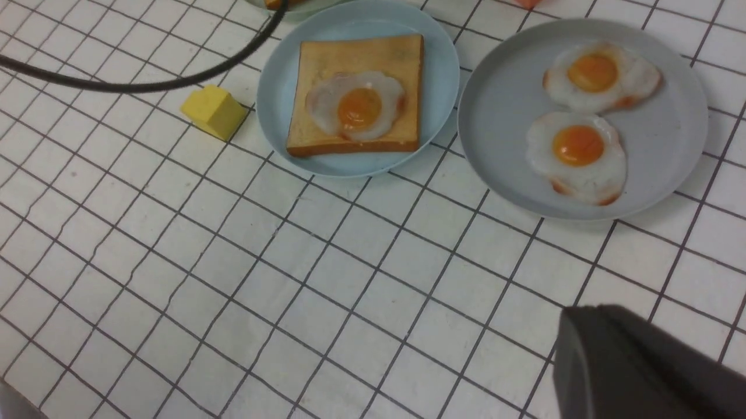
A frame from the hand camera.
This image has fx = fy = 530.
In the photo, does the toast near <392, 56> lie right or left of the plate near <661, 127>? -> Left.
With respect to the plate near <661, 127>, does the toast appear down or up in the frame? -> Up.
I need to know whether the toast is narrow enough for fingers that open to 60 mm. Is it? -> Nope.
